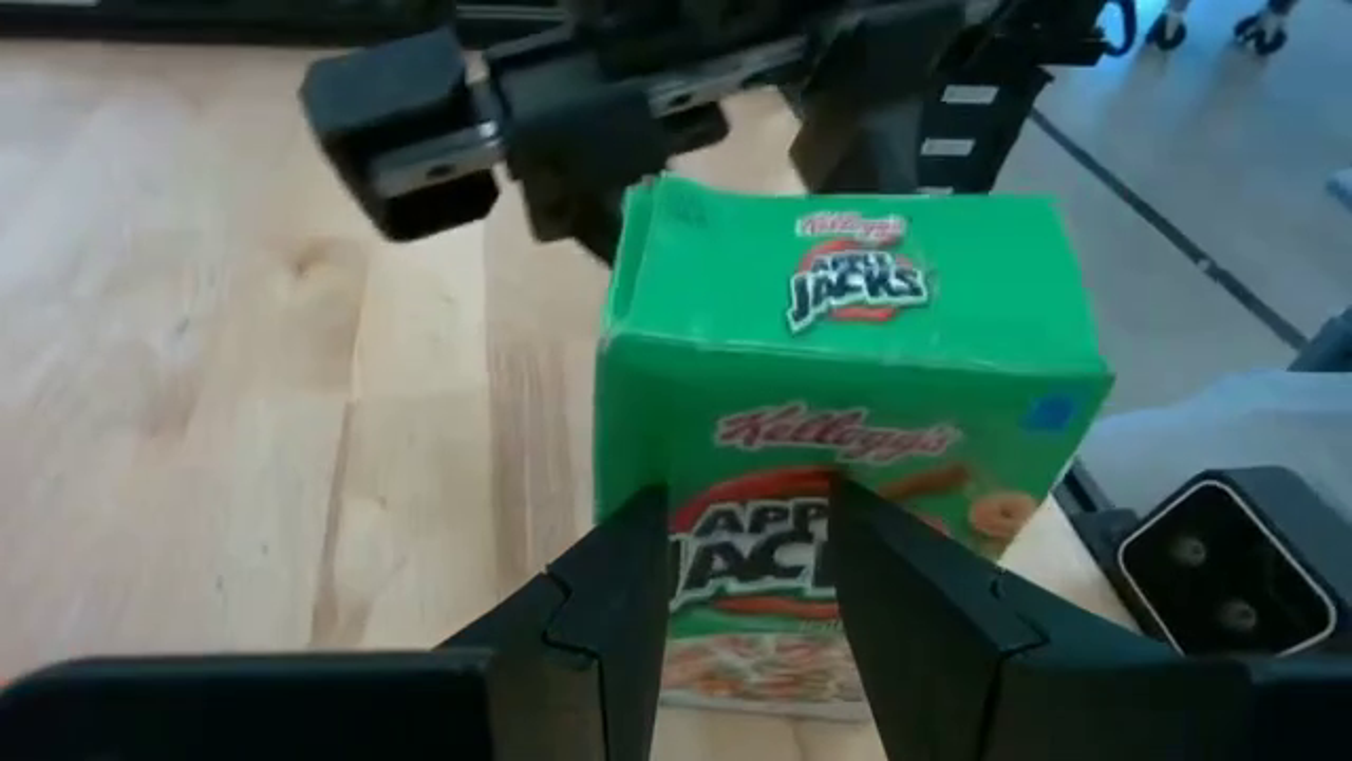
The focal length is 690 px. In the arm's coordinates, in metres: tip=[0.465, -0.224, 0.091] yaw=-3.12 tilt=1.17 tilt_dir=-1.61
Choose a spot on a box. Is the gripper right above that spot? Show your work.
Box: pixel (848, 335)
Going straight down, the gripper lands at: (744, 506)
Error right in the picture ≈ 0.008 m
Error up in the picture ≈ 0.004 m
Picture right, in the arm's axes = (cos(yaw), sin(yaw)) = (cos(-3.12), sin(-3.12)) = (-1.000, -0.022)
Picture up, in the arm's axes = (-sin(yaw), cos(yaw)) = (0.022, -1.000)
Move = error right × picture right + error up × picture up = 0.008 × (-1.000, -0.022) + 0.004 × (0.022, -1.000) = (-0.008, -0.004) m
Target = tip + move = (0.465, -0.224) + (-0.008, -0.004) = (0.457, -0.228) m
Distance to move = √((-0.008)² + (-0.004)²) = 0.009 m
Lined up (within 0.02 m)? 0.009 < 0.02, so yes
